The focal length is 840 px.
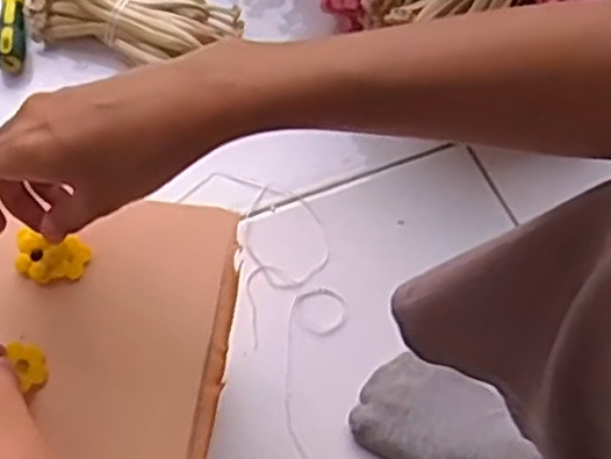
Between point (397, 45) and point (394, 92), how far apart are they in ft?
0.060

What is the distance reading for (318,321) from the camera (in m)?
0.673

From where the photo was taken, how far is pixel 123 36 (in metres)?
0.732

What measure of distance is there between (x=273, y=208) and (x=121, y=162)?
37.7 cm

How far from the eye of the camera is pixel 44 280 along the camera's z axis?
412 mm

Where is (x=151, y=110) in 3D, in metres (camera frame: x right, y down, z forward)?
(-0.061, -0.047, 0.326)

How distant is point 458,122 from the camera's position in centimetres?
33.7

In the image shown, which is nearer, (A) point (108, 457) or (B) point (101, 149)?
(B) point (101, 149)

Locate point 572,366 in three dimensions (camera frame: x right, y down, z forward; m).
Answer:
(0.118, 0.061, 0.400)

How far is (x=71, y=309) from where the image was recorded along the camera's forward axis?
41.3 centimetres

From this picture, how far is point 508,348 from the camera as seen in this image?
470 millimetres

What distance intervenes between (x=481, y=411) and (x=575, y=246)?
255 millimetres

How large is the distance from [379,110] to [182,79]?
0.078m

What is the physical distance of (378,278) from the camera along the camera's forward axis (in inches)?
26.96

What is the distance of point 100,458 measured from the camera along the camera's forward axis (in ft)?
1.302

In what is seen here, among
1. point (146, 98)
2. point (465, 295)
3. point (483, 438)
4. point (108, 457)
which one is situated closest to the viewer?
point (146, 98)

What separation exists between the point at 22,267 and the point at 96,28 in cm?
38.7

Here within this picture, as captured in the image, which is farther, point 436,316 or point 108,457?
point 436,316

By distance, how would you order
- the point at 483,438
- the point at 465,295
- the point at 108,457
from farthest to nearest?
1. the point at 483,438
2. the point at 465,295
3. the point at 108,457

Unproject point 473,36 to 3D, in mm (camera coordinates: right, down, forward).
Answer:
(64, -75, 328)

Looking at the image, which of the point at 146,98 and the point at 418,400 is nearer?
the point at 146,98

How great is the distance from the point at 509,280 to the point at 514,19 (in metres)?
0.141

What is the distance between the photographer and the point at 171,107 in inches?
12.81
